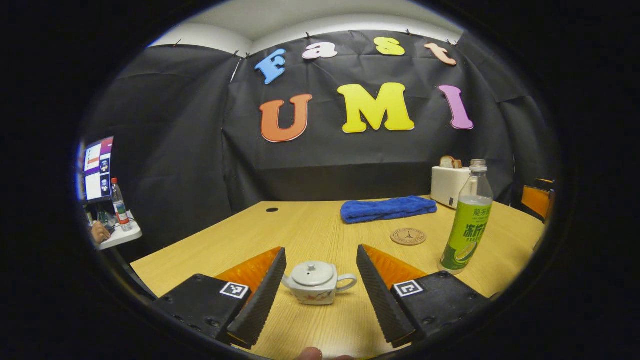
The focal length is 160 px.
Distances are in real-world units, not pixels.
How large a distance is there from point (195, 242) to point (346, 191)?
24.70 inches

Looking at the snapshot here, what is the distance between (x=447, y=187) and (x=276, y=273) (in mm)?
580

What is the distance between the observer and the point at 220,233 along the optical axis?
401 mm

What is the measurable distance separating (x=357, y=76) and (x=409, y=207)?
739 mm

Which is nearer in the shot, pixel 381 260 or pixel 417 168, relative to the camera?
pixel 381 260

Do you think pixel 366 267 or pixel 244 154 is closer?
pixel 366 267

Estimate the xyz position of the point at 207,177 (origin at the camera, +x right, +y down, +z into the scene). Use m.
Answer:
(-0.636, -0.037, 0.735)

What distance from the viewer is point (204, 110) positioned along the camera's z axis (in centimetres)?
67.0

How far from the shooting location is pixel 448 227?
12.14 inches

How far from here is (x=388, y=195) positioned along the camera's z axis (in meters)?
0.668

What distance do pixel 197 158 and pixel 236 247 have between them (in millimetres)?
679

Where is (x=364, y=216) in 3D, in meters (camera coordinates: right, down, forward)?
(0.133, 0.112, 0.461)

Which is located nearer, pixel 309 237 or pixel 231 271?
pixel 231 271

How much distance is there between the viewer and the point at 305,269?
0.162 m

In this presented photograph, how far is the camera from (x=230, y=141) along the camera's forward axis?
0.803 metres

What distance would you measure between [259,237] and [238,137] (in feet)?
2.253

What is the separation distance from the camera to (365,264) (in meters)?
0.109

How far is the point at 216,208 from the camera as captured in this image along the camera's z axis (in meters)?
0.779

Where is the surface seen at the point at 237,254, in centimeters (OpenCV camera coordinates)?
(-18.8, 18.2, 29.4)

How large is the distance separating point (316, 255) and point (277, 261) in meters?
0.211

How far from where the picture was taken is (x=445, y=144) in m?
0.555

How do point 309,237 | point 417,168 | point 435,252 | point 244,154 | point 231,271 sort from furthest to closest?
point 244,154, point 417,168, point 309,237, point 435,252, point 231,271

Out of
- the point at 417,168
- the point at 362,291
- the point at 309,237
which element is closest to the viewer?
the point at 362,291
